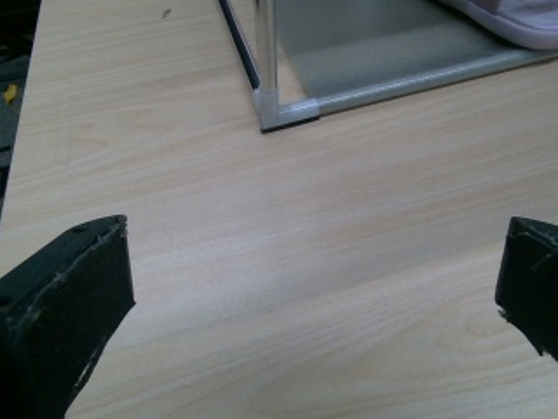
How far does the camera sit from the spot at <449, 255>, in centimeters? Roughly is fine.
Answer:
Approximately 18 cm.
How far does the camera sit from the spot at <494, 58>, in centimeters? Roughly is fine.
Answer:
Approximately 25 cm.
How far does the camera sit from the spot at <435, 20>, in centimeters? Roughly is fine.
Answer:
Approximately 28 cm.
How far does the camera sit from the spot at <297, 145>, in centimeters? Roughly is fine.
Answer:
Approximately 22 cm.
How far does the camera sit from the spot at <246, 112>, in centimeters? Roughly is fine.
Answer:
Approximately 24 cm.
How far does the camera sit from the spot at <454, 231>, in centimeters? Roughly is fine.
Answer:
Approximately 19 cm.
